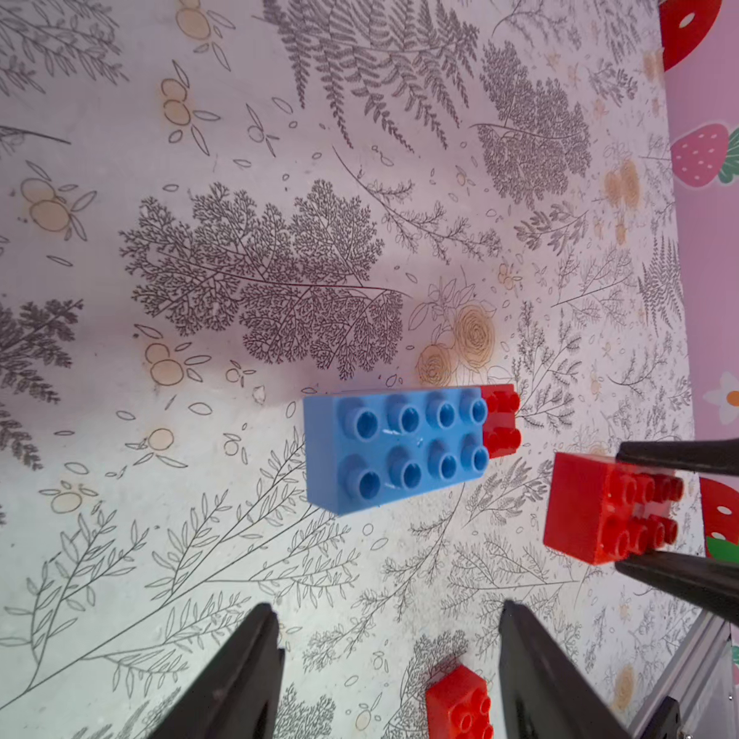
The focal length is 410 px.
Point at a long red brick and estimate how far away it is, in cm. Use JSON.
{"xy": [613, 508], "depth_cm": 14.3}
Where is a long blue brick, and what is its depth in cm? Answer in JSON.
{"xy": [396, 448], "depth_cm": 12.9}
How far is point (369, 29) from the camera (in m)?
0.224
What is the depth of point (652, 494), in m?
0.146
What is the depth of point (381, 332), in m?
0.225
